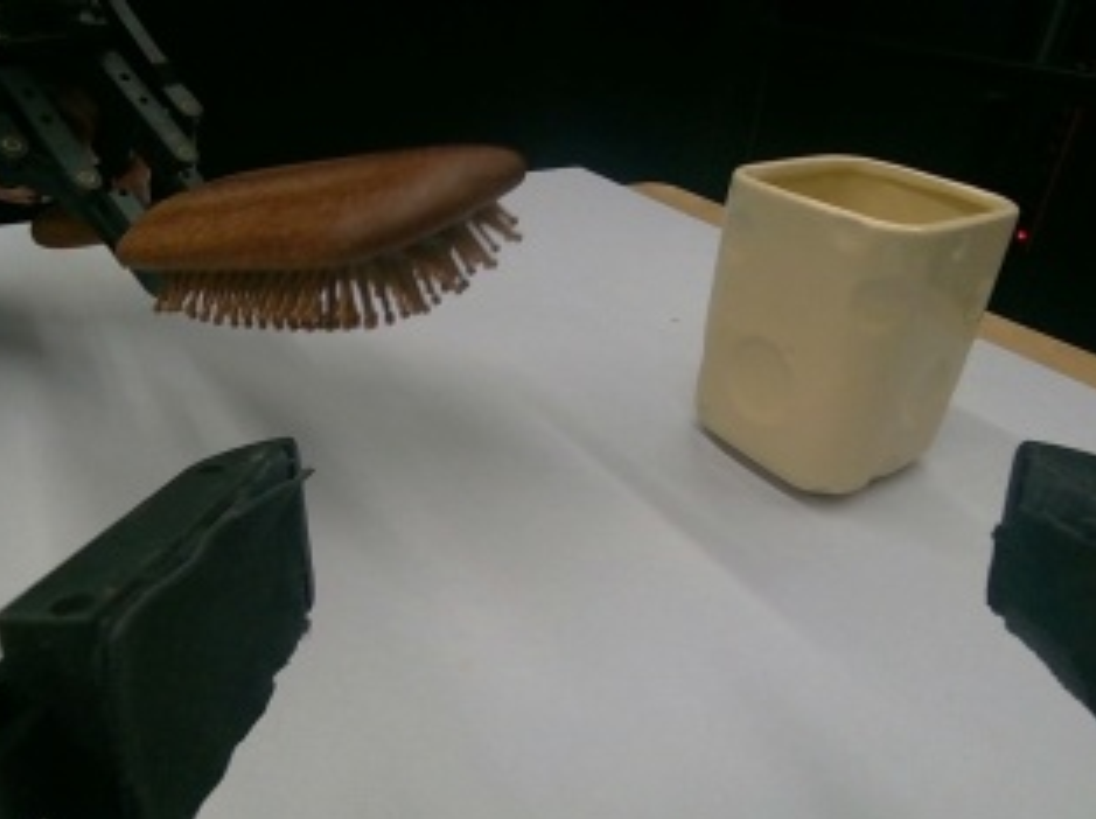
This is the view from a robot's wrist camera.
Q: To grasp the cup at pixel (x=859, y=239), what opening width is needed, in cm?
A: 9.6 centimeters
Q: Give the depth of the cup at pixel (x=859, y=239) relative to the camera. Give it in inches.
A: 9.3 inches
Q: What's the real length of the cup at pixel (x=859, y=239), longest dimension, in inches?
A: 5.3 inches
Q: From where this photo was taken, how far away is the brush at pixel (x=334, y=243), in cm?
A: 21.1 centimeters
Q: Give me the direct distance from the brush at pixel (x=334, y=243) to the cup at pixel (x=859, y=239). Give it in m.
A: 0.158 meters
